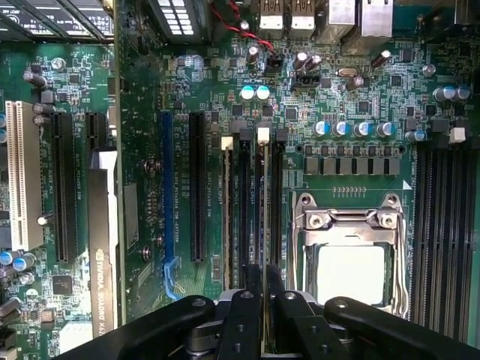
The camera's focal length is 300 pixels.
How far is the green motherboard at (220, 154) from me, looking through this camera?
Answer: The green motherboard at (220, 154) sits about 7.2 inches away.
